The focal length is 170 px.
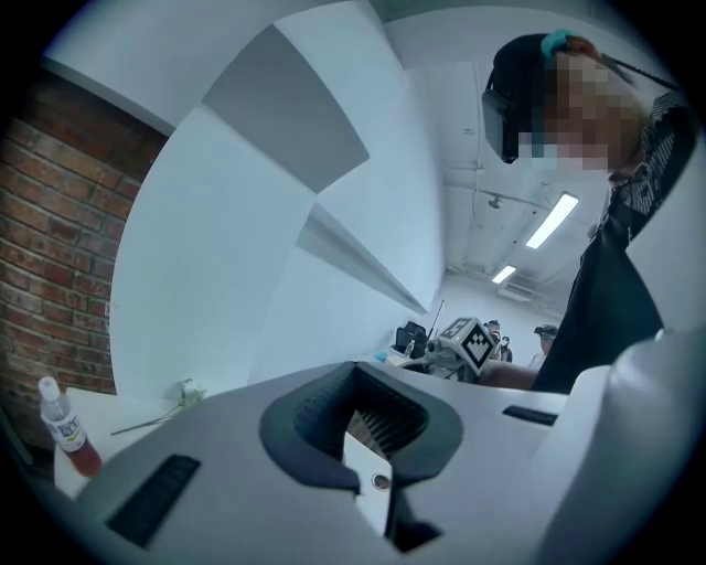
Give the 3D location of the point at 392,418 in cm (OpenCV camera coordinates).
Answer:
(1.9, 6.9, 7.0)

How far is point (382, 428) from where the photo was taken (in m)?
0.075

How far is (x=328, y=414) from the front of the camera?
0.075 m

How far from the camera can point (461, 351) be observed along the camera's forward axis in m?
0.206

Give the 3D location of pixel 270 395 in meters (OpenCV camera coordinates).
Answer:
(-0.038, 0.051, 0.063)

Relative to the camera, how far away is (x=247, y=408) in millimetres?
51

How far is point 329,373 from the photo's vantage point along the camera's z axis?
0.297 ft

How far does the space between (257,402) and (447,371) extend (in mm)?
259

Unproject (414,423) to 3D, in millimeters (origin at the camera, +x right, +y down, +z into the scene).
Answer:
(25, 60, 57)

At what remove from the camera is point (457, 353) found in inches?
8.62

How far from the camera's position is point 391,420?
70mm

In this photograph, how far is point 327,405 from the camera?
75 mm

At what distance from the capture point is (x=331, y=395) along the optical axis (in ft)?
0.257
